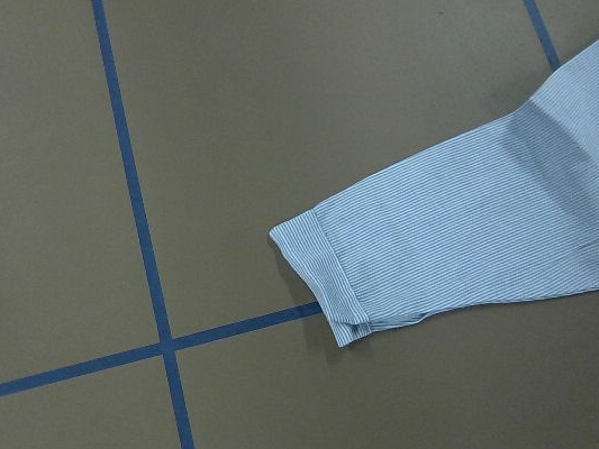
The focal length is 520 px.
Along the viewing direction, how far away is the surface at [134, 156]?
~46 cm
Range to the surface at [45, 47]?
~48 cm
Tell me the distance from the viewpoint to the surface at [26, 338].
~42 cm
